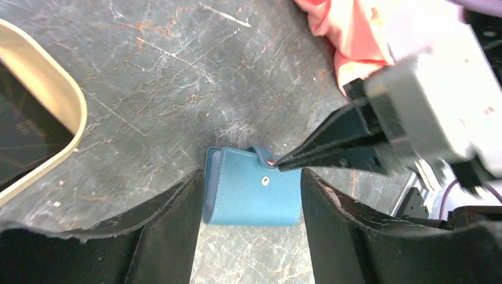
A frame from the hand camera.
Distance from the fingertips to the teal card holder near (253, 195): 0.106 m.
